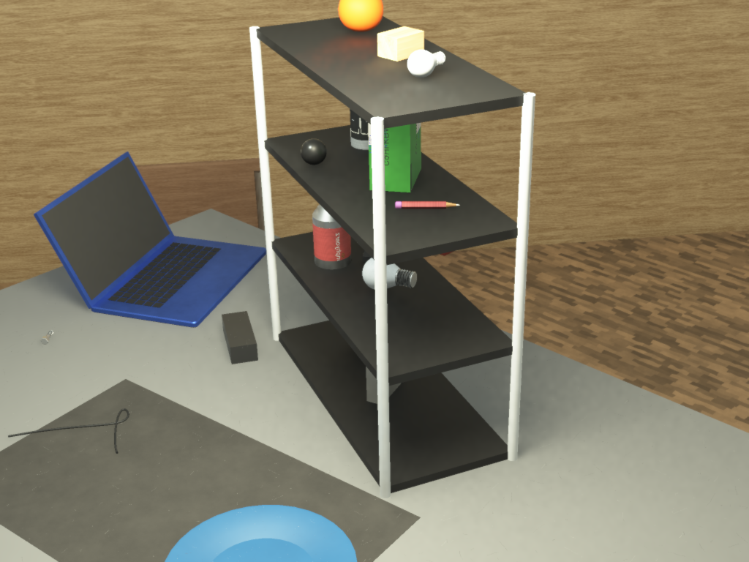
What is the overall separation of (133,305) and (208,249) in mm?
260

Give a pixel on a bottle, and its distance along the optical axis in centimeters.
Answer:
(330,241), 169.7 centimeters

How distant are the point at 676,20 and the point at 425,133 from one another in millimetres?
1005

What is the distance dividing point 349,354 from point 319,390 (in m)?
0.119

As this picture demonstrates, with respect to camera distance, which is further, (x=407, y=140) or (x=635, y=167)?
(x=635, y=167)

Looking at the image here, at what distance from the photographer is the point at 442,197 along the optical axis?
1.509 m

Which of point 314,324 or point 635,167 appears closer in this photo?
point 314,324

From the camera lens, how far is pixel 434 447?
1594 mm

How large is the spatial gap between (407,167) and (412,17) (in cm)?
242.9

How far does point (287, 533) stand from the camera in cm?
143.9

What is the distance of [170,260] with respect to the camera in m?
2.178

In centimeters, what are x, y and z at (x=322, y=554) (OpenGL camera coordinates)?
(-6.7, -35.8, -140.0)

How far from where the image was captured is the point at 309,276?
5.580 ft

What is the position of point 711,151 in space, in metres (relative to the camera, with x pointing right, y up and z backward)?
(1.318, 0.508, -4.186)

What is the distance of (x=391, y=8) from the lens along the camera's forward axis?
12.421 feet

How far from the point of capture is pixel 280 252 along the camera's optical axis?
1781 mm

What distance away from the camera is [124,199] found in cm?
217.4

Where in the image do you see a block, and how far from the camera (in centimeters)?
(239, 337), 185.3 centimeters

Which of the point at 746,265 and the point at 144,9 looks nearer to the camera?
the point at 144,9
